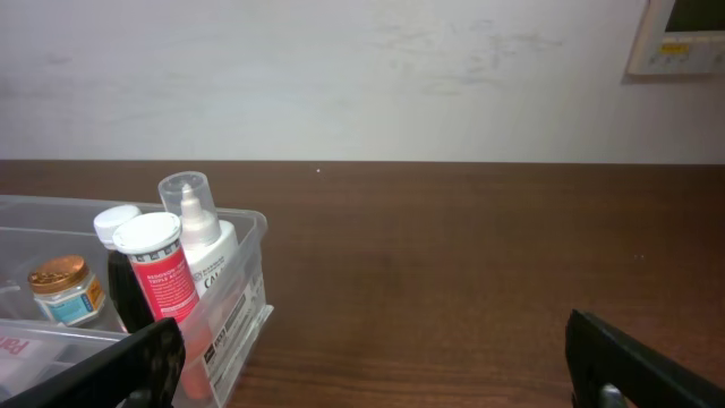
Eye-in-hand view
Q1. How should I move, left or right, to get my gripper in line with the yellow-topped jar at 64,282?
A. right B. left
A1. B

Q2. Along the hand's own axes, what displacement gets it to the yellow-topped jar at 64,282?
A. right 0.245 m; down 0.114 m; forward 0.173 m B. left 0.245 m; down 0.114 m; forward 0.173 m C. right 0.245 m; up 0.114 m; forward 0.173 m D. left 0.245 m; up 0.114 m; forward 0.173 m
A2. B

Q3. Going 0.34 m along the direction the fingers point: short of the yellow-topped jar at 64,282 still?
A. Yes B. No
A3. B

